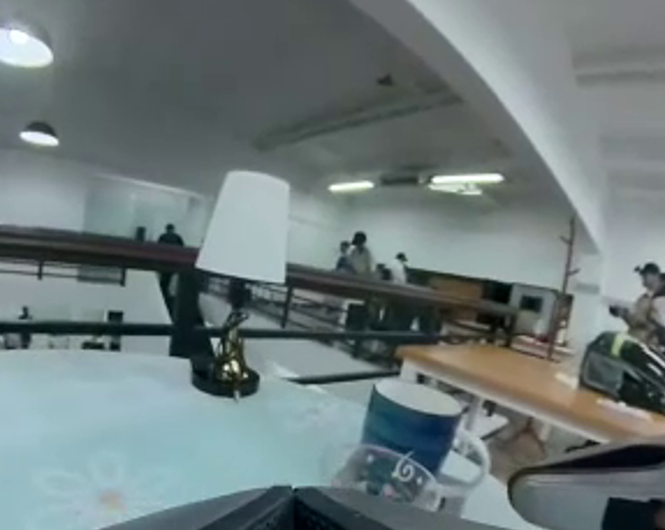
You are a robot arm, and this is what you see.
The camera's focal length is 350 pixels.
how far the surface at [184, 299] from the surface at [158, 56]
1. 2.410m
2. 4.114m
2.
how far the surface at [52, 239] from the surface at [96, 438]
1. 0.290m
2. 0.156m
3. 0.540m
3.
how far the surface at [251, 461] from the surface at [497, 380]
1. 2.323m
2. 1.491m
3. 0.957m
3.
